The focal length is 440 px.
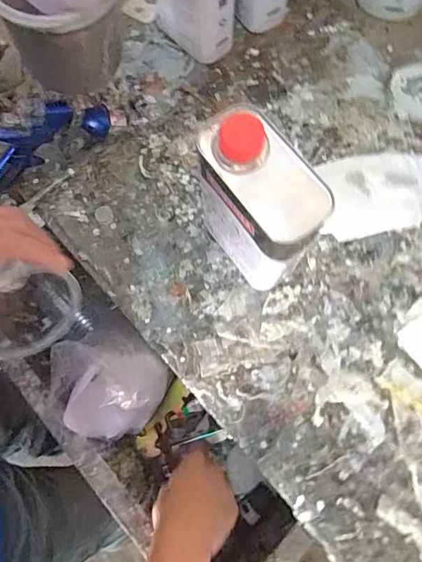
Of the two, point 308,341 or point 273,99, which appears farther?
point 273,99

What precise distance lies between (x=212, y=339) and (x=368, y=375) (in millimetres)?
163

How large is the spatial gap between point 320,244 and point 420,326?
131 millimetres

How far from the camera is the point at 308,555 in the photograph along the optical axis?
3.855 feet

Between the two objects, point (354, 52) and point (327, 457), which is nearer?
point (327, 457)

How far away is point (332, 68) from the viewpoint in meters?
0.551

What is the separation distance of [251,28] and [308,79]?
10.8 cm

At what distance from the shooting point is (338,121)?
530 millimetres

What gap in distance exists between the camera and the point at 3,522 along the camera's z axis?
52.6 cm

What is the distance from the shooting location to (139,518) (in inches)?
20.26

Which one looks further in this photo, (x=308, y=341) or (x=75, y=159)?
(x=75, y=159)

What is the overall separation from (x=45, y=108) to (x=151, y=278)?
21.1 cm

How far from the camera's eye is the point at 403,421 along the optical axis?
464mm

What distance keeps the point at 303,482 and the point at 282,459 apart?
0.028 metres

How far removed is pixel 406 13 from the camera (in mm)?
558

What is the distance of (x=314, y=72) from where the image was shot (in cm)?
54.9

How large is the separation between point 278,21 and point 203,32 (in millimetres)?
121

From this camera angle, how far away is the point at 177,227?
1.654ft

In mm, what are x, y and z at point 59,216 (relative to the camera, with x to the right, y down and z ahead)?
(-179, -82, 515)

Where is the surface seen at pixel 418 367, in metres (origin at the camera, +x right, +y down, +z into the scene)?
(0.214, 0.082, 0.471)

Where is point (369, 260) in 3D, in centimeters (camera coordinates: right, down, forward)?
(17.6, -2.8, 49.0)
